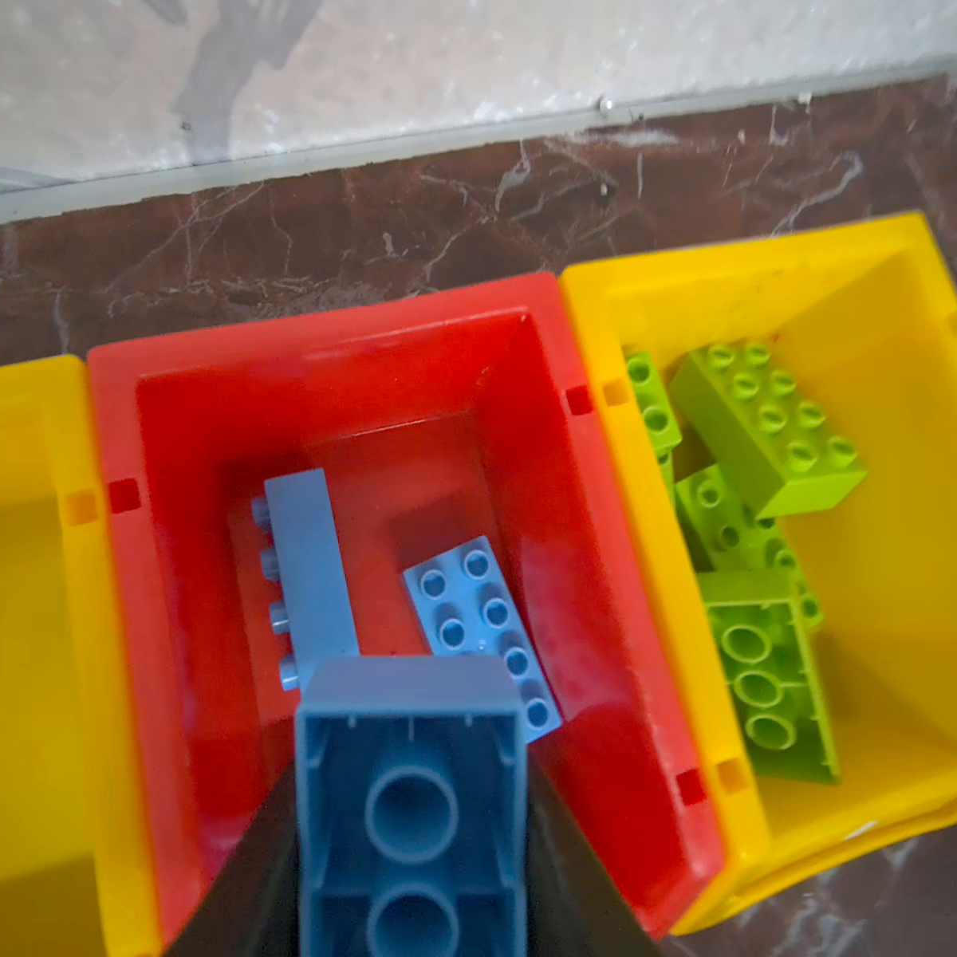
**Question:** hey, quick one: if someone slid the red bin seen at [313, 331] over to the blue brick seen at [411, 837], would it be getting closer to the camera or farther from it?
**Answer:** closer

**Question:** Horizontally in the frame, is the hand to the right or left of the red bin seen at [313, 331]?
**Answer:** right

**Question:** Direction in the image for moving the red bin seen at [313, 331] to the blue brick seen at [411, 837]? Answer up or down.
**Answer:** down

